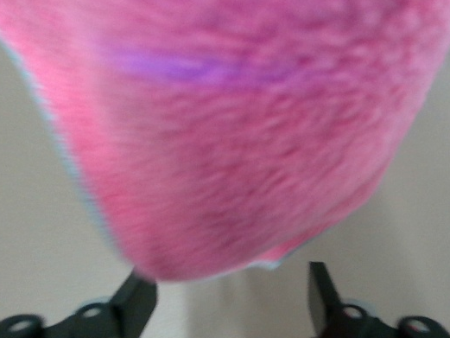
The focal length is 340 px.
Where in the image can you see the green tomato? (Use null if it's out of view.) null
In the image, to point at the towel at (251, 109), up or down for the end effector? Answer in a sentence. (Use null if it's out of view.) From the wrist cam's viewpoint, getting the tool on the towel at (251, 109) means going up.
